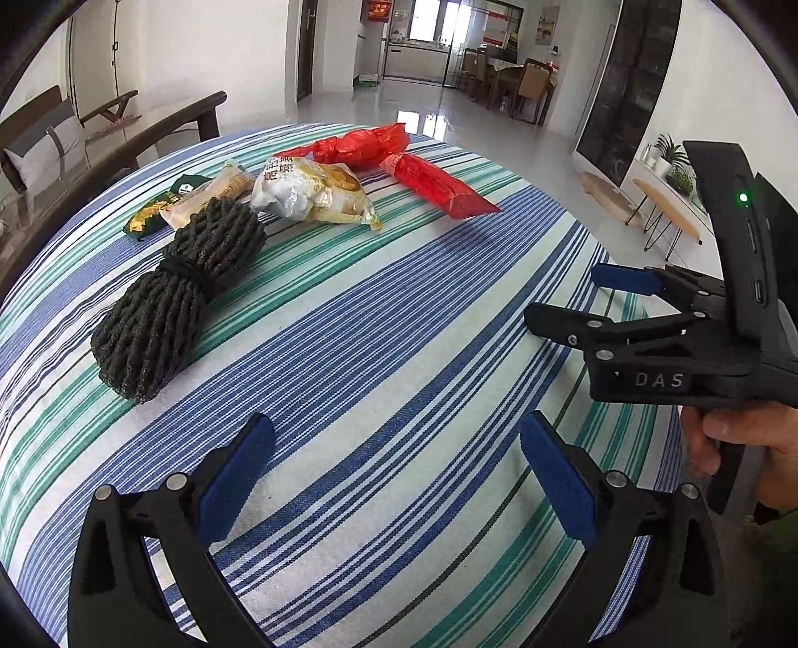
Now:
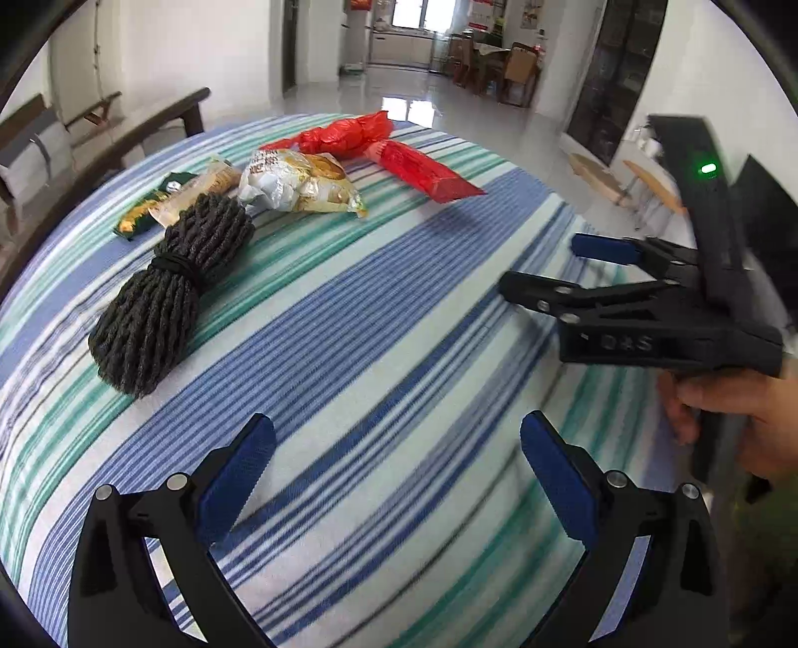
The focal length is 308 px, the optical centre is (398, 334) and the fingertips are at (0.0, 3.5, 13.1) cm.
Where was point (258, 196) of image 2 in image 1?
[271, 203]
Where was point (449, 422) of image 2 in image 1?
[459, 442]
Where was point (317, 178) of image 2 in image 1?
[332, 188]
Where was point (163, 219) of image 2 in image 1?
[174, 221]
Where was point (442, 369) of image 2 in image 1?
[454, 389]
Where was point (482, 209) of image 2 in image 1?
[496, 226]
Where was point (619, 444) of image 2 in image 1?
[630, 461]
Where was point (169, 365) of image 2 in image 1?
[173, 371]
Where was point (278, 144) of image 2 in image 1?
[293, 152]
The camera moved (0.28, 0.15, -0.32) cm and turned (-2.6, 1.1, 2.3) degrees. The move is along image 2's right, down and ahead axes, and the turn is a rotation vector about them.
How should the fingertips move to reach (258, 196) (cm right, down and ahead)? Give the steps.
Match in image 1: (271, 203)
Lens distortion: too large to triangulate
Depth by eye ≈ 16.1 cm
Right of the camera ≈ -8.6 cm
Down from the camera ≈ -8.5 cm
Offset = (right, down, depth) - fingertips = (-8.6, -8.5, 16.1) - (0.0, 3.5, 13.1) = (-8.6, -12.0, 3.0) cm
If I closed now, would that point be between the fingertips? no
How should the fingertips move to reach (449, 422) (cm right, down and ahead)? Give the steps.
Match in image 1: (459, 442)
Lens distortion: small
Without the rotation = (459, 442) rotated by (2.6, -1.1, -2.3) degrees = (456, 424)
Shift in x = 456 - 449 = 7 px, too small to triangulate
Depth by eye ≈ 12.4 cm
Right of the camera ≈ 2.2 cm
Down from the camera ≈ 3.7 cm
Offset = (right, down, depth) - fingertips = (2.2, 3.7, 12.4) - (0.0, 3.5, 13.1) = (2.2, 0.2, -0.7) cm
If I closed now, would that point be between the fingertips? maybe
